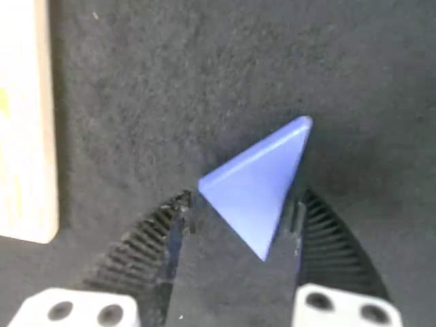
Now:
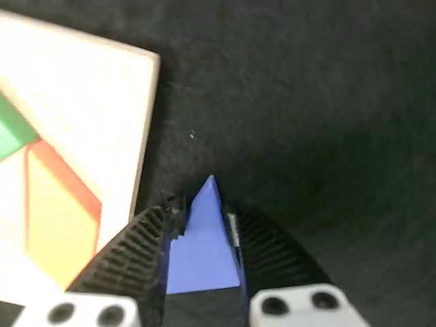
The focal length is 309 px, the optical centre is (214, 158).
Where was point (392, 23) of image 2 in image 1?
out of view
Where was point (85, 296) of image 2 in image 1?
on the gripper
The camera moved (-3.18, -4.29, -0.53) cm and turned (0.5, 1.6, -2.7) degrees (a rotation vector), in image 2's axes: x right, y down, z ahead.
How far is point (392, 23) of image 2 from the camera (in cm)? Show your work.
Same point in image 1: out of view, so can't triangulate
Depth ≈ 8.7 cm
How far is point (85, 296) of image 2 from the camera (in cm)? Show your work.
Same point in image 1: it moves with the camera, so can't triangulate
Depth ≈ 7.9 cm
